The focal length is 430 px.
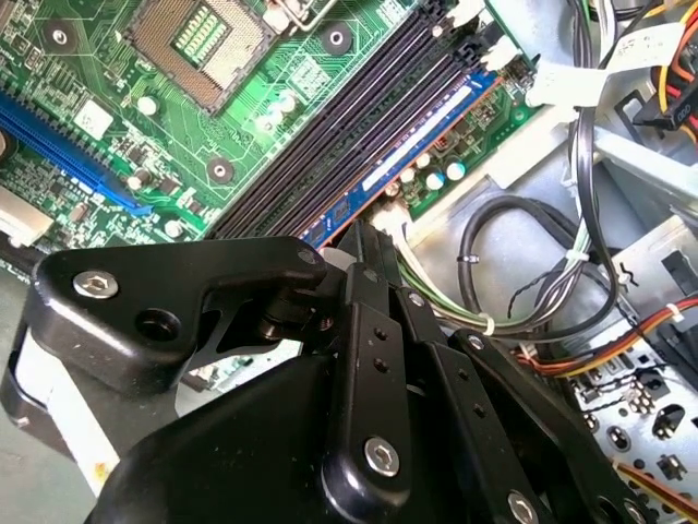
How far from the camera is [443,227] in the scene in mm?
220

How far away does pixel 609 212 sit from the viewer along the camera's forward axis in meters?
0.214

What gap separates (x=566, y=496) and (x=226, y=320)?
2.97 inches

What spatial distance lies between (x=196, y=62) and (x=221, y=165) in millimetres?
42

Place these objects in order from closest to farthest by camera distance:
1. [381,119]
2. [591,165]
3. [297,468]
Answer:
1. [297,468]
2. [591,165]
3. [381,119]

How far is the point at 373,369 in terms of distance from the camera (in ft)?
0.264

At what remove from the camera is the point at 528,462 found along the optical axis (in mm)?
87

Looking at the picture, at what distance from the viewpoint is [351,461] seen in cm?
6.1

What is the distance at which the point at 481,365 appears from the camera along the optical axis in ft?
0.344

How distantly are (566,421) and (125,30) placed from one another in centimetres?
19.2

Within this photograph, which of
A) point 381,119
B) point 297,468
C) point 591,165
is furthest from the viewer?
point 381,119

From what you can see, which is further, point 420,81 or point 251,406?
point 420,81

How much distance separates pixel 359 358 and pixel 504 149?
0.499 ft

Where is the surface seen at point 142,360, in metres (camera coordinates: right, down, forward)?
(-0.031, 0.015, 0.065)

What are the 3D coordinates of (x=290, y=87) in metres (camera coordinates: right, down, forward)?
(-0.023, -0.071, 0.176)

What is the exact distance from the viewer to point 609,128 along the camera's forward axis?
0.626 feet

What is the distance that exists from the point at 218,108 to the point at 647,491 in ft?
0.844

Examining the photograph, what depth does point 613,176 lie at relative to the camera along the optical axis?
0.660 ft

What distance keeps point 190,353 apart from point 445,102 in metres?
0.140

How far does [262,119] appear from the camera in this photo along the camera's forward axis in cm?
18.2

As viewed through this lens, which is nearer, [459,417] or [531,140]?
[459,417]

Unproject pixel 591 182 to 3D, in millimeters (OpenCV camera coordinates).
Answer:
(90, -29, 157)

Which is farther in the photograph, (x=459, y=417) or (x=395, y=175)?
(x=395, y=175)
